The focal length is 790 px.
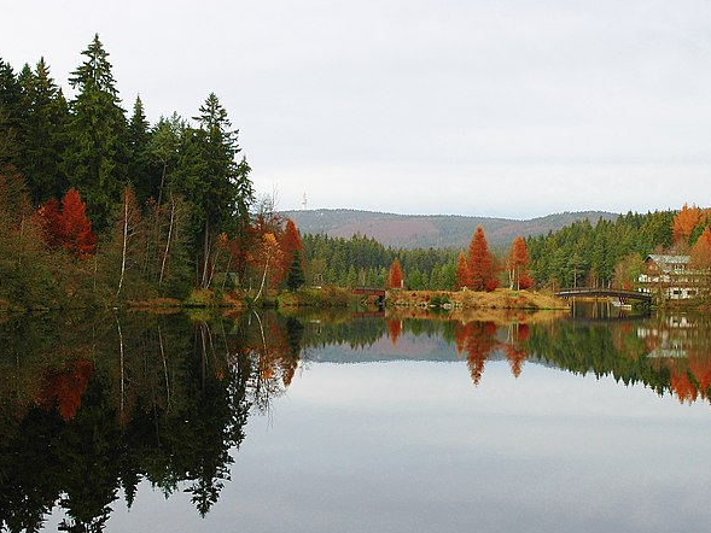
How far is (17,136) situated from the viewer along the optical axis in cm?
6018

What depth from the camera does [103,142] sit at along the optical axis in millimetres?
58194

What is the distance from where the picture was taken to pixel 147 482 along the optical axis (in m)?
11.4

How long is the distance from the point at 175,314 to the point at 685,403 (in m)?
40.5

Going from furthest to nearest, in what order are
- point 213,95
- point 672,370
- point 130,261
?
point 213,95
point 130,261
point 672,370

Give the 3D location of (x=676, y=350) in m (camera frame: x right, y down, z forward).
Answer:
(15.08, 3.94, 37.03)

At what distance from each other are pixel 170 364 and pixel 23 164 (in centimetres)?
4080

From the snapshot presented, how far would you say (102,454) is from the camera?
42.2 ft

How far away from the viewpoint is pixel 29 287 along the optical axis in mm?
45633

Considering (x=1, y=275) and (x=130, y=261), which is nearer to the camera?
(x=1, y=275)

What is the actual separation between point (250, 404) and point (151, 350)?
453 inches

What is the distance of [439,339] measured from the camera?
41.3m

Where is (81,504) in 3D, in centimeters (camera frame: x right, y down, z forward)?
(-355, 309, 1035)

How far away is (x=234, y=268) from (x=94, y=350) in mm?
45436

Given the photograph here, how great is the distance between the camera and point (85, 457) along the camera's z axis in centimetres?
1253

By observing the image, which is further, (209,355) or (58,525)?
(209,355)

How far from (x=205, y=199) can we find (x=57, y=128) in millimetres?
12393

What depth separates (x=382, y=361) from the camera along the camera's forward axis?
3058cm

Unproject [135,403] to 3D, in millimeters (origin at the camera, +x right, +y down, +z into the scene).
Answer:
(-4806, 3000, 17458)

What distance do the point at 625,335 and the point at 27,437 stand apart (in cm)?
4098

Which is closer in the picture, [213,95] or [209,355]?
[209,355]

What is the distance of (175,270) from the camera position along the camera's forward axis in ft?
199

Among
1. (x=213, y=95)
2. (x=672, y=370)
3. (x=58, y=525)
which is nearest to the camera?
(x=58, y=525)
